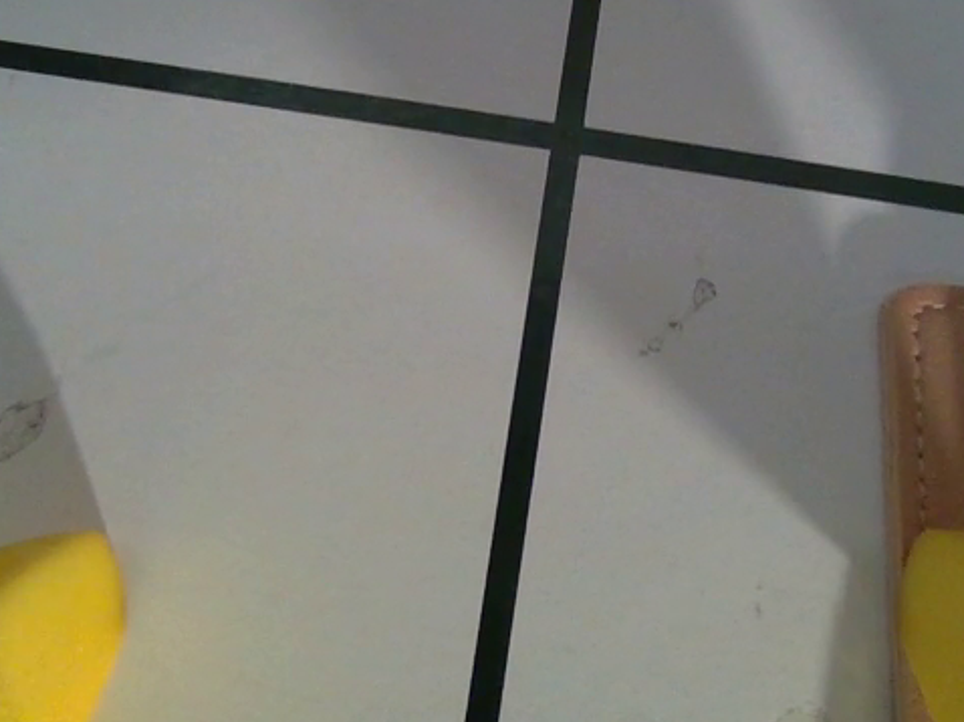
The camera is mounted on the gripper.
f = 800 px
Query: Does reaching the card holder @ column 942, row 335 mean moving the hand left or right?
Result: right
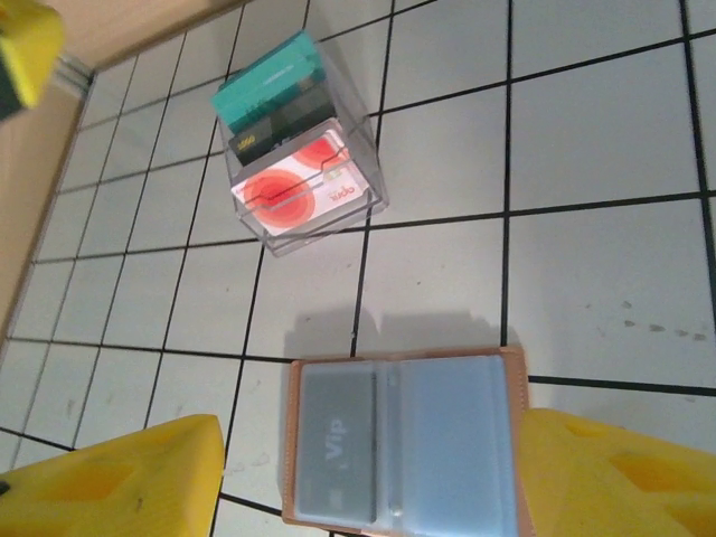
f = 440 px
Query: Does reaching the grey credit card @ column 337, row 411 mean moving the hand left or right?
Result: left
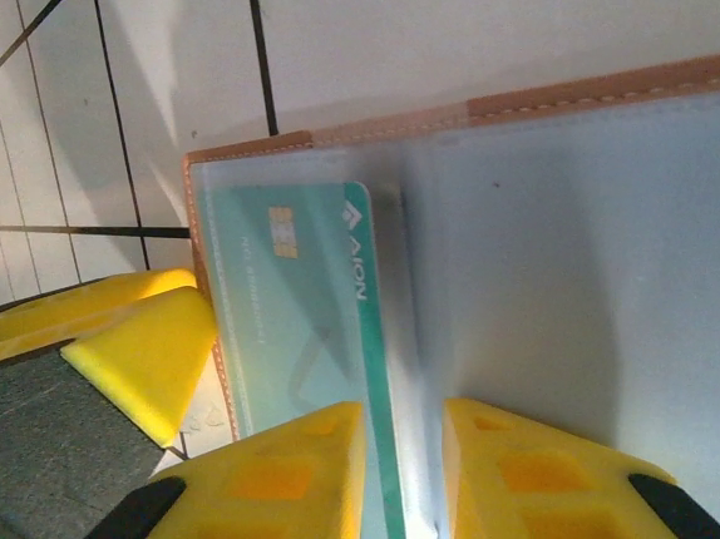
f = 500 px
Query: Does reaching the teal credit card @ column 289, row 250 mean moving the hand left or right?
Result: left
